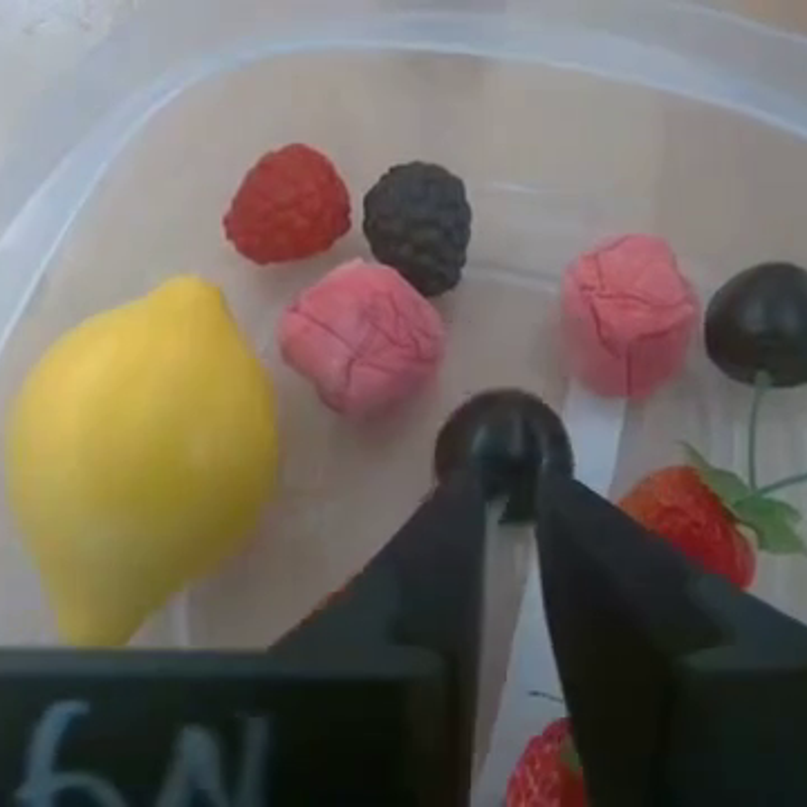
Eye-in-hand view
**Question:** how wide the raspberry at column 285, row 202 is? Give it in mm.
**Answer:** 27

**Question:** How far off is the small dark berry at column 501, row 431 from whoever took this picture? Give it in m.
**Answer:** 0.129

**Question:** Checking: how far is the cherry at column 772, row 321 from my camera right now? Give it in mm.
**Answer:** 140

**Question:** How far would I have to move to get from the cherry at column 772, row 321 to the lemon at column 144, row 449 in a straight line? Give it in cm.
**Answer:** 11.6

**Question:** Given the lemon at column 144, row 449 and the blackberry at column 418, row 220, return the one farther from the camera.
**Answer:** blackberry

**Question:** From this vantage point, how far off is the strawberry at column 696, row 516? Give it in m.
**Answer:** 0.127

